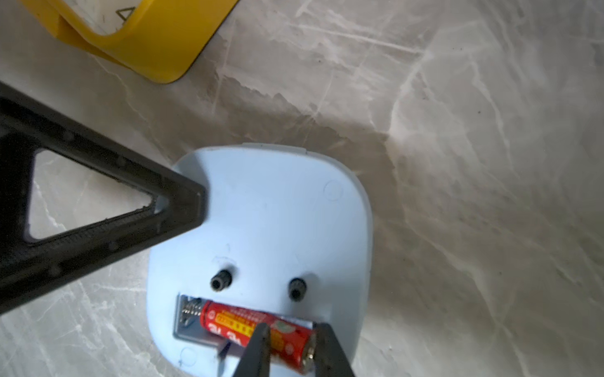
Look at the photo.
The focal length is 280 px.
Find the depth of point (529, 85).
A. 5.1 inches
B. 3.2 inches
=> A
Of point (86, 75) and point (252, 214), which has the smaller depth?
A. point (86, 75)
B. point (252, 214)
=> B
distance camera point (55, 118)
A. 1.7 inches
B. 2.9 inches
=> B
What's the camera's distance to point (329, 85)?
A. 5.6 inches
B. 3.7 inches
=> A
Could you check if point (359, 103) is closer to the camera than 10 inches?
A. Yes
B. No
=> A
Depth to point (571, 121), please.
A. 14.9 inches
B. 8.7 inches
C. 5.1 inches
D. 3.0 inches
=> C
